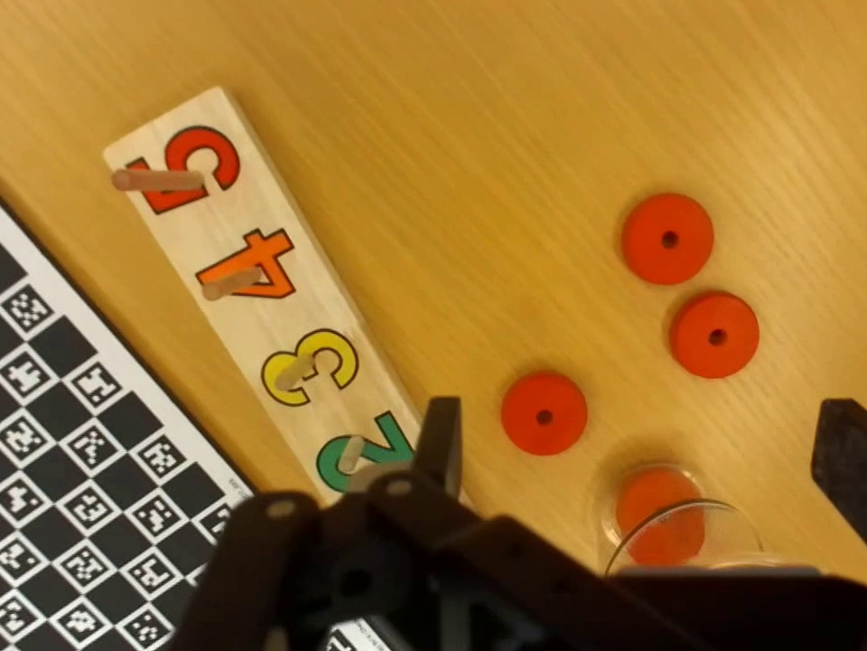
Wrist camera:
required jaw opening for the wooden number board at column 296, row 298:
55 millimeters
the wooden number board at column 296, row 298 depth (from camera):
267 millimeters
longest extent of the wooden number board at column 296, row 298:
161 millimeters
